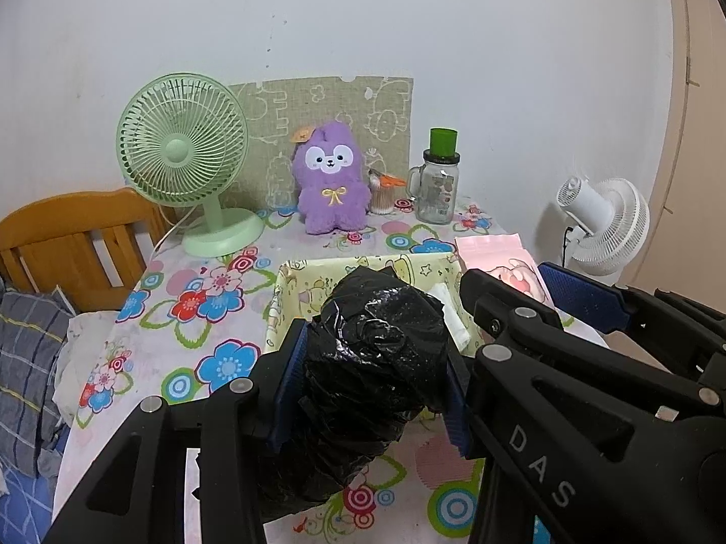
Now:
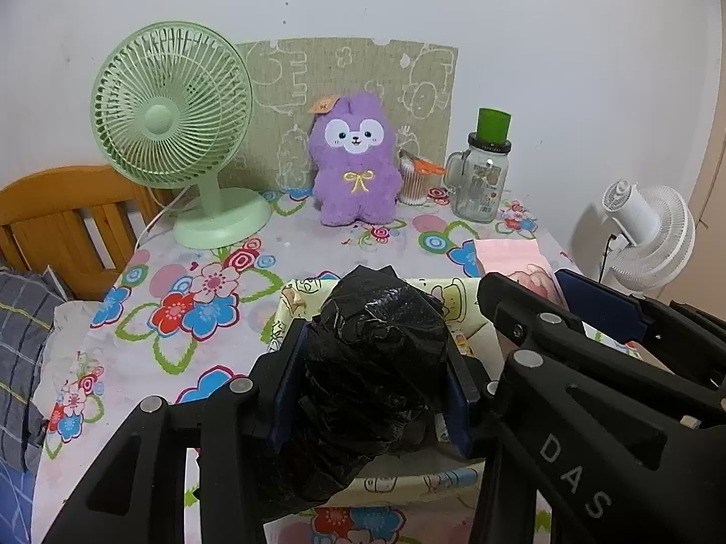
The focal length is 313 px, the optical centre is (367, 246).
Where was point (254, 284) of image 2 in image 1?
[254, 280]
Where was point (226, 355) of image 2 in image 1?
[236, 330]
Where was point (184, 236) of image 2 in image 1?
[193, 247]
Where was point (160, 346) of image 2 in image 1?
[180, 329]
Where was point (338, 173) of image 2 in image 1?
[317, 190]
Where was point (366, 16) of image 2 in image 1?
[334, 57]
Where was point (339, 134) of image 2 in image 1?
[316, 159]
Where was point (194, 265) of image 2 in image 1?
[204, 270]
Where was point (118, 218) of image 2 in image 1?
[127, 239]
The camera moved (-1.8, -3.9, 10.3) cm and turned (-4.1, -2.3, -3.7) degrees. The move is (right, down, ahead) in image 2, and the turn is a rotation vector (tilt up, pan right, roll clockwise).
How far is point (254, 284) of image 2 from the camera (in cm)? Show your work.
In image 1: (254, 280)
Lens distortion: small
Corrected for the turn = (254, 280) rotated by (4.1, 2.3, 3.7) degrees = (267, 250)
Parallax in y = 250 - 284 = -34 px
Pixels from centre = 250 - 246 = 4 px
Depth = (focal length * move down - pixels from centre * move ahead) / parallax = (313 * (-3.9) - 4 * 10.3) / (-34) = (-1220.7 - 41.2) / (-34) = -1261.9 / (-34) = 37.1 cm
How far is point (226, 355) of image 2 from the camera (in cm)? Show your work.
In image 1: (236, 330)
Lens distortion: too large to triangulate
Depth: about 28.5 cm
